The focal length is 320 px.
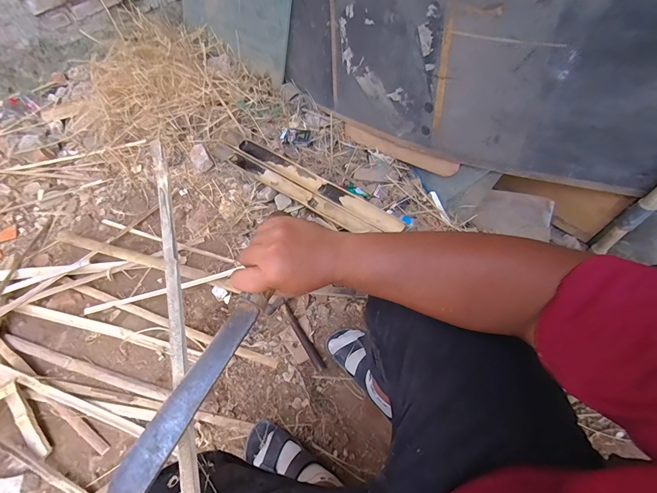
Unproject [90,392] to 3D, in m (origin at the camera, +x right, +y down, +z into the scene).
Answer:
(-0.582, 0.359, 0.795)

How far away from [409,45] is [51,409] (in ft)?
4.054

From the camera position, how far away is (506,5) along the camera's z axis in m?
0.627

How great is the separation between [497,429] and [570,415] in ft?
0.220

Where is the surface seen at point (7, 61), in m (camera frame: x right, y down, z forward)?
(-1.382, -0.795, 1.396)

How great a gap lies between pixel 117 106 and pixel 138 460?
1.364 metres

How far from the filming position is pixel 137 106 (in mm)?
1246

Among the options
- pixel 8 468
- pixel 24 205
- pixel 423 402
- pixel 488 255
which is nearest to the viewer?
pixel 488 255

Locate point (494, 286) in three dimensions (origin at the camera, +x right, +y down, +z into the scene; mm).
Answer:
(155, 37, 302)

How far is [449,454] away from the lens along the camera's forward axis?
0.352 meters

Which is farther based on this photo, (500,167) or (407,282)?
(500,167)

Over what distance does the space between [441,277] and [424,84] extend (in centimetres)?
66.8

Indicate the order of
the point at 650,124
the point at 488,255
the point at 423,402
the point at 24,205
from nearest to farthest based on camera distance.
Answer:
1. the point at 488,255
2. the point at 423,402
3. the point at 650,124
4. the point at 24,205

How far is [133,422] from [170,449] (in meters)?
0.615

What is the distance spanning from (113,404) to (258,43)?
1350 mm

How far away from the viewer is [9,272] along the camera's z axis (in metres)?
0.966

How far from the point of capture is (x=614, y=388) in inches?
9.27

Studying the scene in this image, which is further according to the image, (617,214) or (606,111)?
(617,214)

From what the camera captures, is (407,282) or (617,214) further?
(617,214)

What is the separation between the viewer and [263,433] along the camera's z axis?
2.318 ft

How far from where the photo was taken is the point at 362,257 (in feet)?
1.148

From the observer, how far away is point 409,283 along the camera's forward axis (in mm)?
335

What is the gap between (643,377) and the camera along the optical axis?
221 mm
